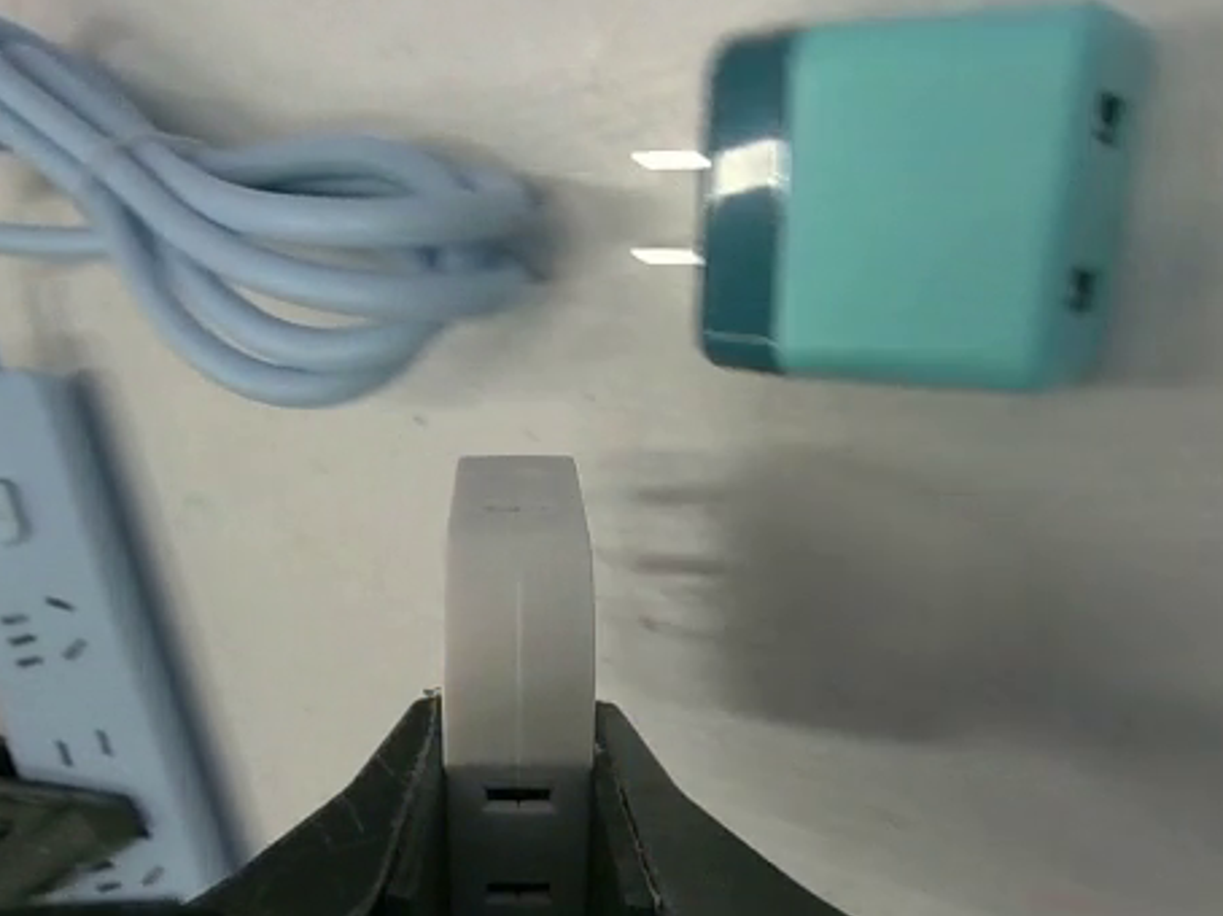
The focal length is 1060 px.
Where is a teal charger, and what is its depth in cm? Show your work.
Position in the image: (914, 192)
Endpoints: (913, 383), (930, 14)
Apparent size = sqrt((930 - 913)^2 + (383 - 14)^2) = 369 px
Real size ≈ 4.2 cm
Depth = focal length * real size / apparent size = 1060 * 4.2 / 369 = 12.1 cm
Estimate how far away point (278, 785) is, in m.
0.32
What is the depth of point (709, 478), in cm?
19.2
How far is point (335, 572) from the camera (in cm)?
27.3
